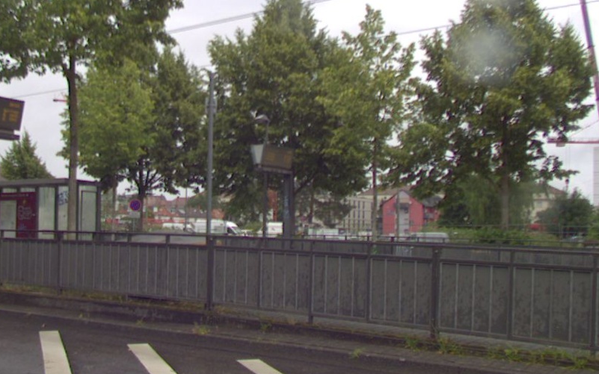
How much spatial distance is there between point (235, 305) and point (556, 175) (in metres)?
25.0

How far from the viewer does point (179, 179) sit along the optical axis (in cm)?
3853

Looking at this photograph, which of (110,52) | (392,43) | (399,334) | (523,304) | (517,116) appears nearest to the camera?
(523,304)

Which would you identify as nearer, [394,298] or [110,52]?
[394,298]

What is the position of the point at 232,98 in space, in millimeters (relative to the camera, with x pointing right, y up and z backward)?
(-3041, 3847, -33708)

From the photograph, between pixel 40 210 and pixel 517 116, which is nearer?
pixel 40 210

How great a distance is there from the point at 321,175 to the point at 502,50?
9753 millimetres

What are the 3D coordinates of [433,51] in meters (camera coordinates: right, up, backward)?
(5.09, 5.17, -30.97)

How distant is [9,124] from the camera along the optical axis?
13874mm

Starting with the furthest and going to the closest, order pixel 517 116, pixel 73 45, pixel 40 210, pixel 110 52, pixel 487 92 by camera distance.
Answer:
pixel 517 116, pixel 487 92, pixel 40 210, pixel 110 52, pixel 73 45

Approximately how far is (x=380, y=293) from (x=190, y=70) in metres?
35.3

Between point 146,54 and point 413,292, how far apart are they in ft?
20.7

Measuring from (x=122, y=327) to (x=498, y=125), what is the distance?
79.4 ft

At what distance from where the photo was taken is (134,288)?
391 inches

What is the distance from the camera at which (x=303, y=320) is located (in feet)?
29.0

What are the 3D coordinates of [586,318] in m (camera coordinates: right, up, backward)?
(2.51, -1.15, -7.24)

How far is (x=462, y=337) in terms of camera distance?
8.03 meters

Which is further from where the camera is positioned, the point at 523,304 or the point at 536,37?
the point at 536,37

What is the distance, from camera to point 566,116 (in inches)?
1195

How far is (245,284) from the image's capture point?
9.07m

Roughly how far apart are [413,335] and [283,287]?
5.31ft

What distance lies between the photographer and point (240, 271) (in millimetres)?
9096

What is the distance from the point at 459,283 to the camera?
7845 mm
